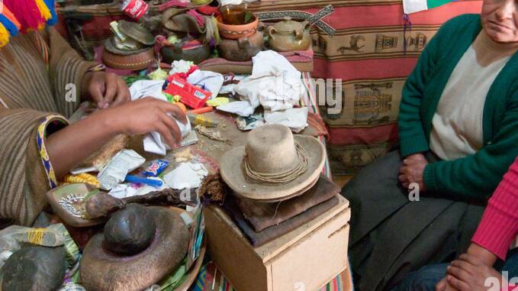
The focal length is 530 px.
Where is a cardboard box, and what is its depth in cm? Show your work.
Position in the image: (280, 260)
Edges: (218, 267), (347, 251)
Size in pixels = sqrt((347 - 218)^2 + (267 - 251)^2) = 130 px
True size ≈ 19.5 cm
Depth = focal length * true size / size in pixels = 530 * 19.5 / 130 = 79.5 cm
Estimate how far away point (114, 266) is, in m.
0.774
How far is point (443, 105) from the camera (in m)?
1.315
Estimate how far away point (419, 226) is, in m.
1.196
